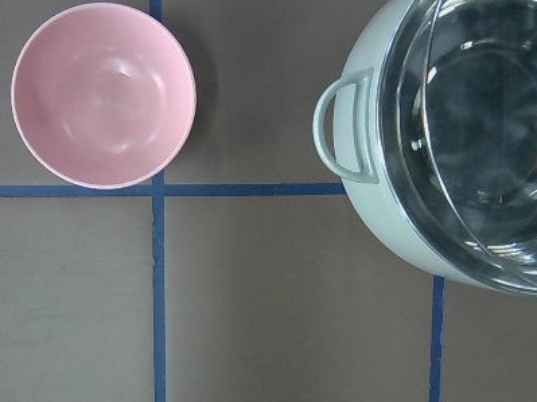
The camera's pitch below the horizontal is 84°.
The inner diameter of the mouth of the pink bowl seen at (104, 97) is 124 mm.
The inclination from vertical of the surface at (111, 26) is 32°.
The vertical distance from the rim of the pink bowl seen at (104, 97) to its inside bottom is 45 mm.
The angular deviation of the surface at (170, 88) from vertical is 34°.
